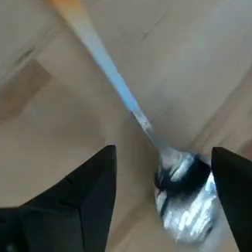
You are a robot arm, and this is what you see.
(1) For alignment with the orange-handled spoon at <182, 184>, how should the TCP move across and up or down in its own frame?
Solution: right: 0.6 cm, then down: 1.6 cm
(2) Distance of the orange-handled spoon at <182, 184> from the lens?
Solution: 11.7 cm
